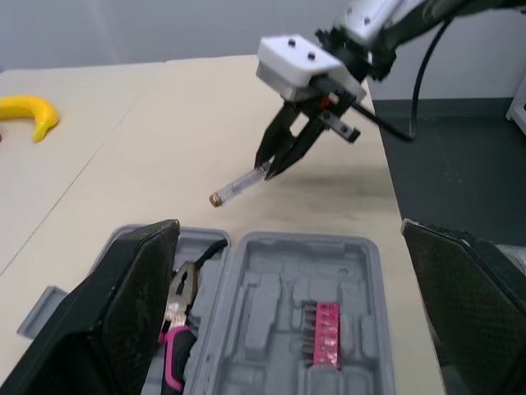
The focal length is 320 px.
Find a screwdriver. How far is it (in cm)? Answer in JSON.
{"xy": [237, 184], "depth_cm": 30.0}
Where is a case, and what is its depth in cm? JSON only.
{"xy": [362, 254], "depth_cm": 27.6}
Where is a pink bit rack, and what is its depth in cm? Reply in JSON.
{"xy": [322, 334], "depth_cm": 22.7}
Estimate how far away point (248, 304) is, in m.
0.25
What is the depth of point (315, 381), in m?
0.21
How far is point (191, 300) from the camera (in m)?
0.26
